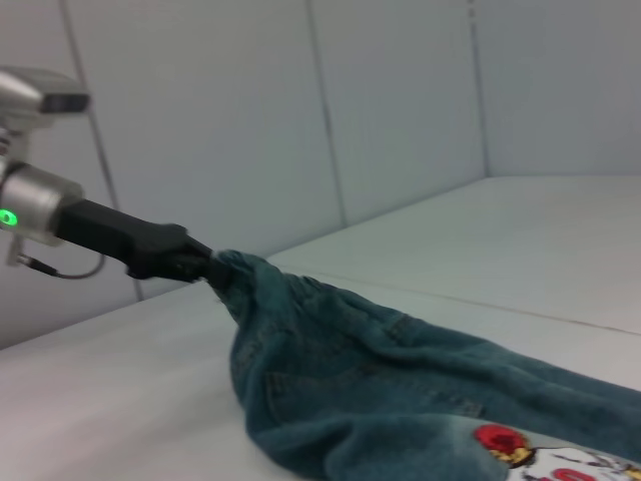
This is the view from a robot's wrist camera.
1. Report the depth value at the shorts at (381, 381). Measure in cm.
47.0 centimetres
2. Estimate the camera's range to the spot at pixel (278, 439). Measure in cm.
39.7 centimetres
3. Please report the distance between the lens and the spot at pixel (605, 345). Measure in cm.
47.8 centimetres
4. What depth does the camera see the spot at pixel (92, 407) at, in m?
0.548 metres
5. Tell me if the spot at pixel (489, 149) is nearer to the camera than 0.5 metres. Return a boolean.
False
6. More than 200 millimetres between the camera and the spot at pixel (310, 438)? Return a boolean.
True
